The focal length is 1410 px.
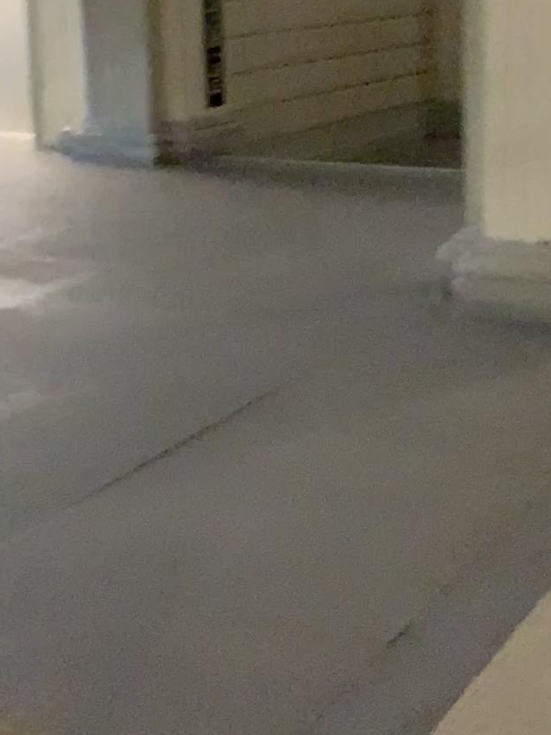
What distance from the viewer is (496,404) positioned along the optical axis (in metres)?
4.36

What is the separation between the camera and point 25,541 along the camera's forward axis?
347 cm

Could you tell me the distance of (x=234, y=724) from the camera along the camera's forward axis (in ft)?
8.78

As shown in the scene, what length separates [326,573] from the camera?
3258 mm

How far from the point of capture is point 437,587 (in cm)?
316

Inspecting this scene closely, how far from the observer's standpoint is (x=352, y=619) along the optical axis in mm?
3035
